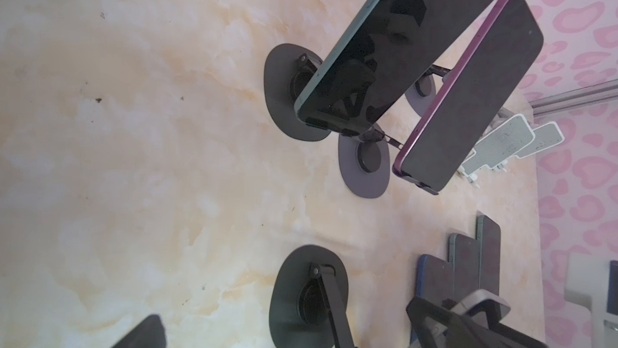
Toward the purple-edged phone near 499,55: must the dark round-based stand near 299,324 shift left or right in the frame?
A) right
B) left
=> A
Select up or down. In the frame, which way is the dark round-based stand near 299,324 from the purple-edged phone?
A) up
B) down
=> B
